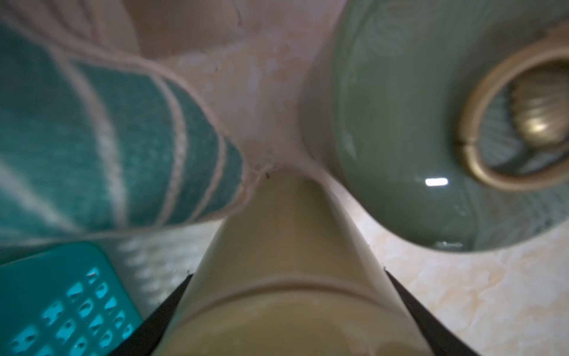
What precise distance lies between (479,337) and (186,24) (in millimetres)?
311

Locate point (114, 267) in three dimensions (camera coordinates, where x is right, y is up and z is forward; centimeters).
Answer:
(-11.9, -6.0, 13.9)

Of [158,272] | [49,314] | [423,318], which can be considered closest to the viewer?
[423,318]

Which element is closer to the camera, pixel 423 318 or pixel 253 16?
pixel 423 318

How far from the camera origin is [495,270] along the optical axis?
0.16m

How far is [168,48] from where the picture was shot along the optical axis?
0.374 feet

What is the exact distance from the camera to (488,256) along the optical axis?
15.5 centimetres

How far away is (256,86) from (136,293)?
16.2 cm

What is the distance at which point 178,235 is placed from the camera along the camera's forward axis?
140mm

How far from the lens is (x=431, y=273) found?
156 millimetres

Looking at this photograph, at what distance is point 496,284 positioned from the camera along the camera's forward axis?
0.16 m

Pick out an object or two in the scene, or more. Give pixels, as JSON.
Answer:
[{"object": "yellow-green tea canister", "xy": [286, 252]}]

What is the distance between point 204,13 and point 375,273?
14.5 cm

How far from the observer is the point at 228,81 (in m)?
0.12

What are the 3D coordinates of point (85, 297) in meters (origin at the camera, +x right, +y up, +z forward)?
(-0.107, -0.061, 0.106)

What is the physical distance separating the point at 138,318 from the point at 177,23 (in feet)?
0.58

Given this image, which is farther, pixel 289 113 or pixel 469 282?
pixel 469 282

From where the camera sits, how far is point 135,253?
0.462 ft
